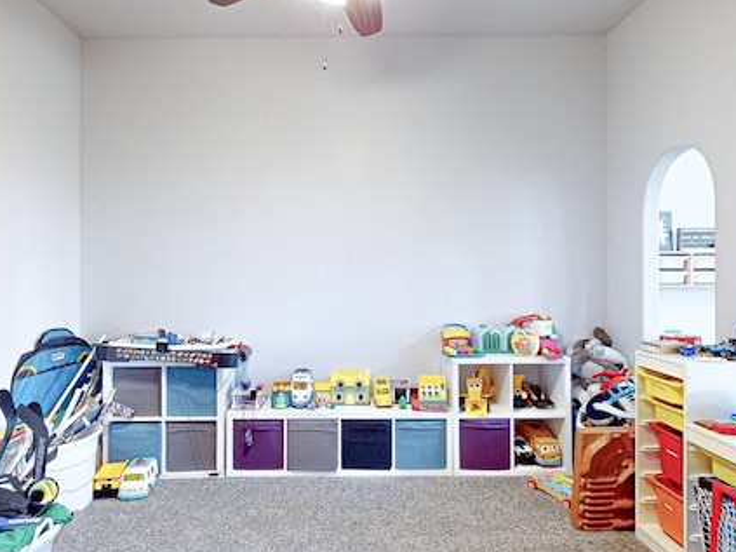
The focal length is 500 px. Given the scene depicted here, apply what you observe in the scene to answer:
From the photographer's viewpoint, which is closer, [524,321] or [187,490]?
[187,490]

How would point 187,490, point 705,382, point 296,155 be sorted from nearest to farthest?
1. point 705,382
2. point 187,490
3. point 296,155

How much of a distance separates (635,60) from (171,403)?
3.46m

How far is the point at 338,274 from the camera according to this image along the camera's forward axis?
10.9ft

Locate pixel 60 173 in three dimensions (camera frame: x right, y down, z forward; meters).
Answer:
(-1.91, -0.64, 2.96)

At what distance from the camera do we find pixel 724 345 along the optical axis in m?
2.22

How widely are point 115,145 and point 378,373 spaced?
7.63 feet

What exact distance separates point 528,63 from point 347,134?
1309 mm

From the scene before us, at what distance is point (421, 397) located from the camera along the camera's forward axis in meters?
3.07

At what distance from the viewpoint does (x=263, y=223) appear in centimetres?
328

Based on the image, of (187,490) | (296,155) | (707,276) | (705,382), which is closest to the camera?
(705,382)

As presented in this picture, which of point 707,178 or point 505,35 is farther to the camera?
point 707,178

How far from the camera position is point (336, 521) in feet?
8.01

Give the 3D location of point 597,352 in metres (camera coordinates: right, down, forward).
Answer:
(1.43, 0.48, 3.22)

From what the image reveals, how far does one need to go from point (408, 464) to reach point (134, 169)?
8.43 feet

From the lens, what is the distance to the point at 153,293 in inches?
128

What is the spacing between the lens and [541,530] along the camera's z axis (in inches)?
94.5

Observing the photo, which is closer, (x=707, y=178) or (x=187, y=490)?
(x=187, y=490)

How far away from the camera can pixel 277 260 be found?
330 cm

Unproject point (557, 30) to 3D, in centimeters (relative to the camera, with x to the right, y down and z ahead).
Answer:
(123, -160, 327)

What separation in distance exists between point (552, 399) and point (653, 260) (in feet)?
3.39

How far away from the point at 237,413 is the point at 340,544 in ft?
3.40

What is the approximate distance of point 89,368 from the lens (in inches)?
96.1
